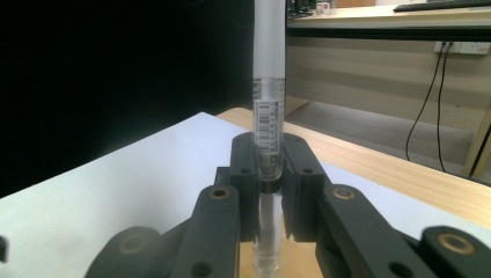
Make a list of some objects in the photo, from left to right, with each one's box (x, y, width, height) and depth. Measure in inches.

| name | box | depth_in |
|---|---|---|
| white paper sheet | [0, 114, 491, 164] | 12.5 |
| white power outlet | [434, 42, 28, 11] | 40.4 |

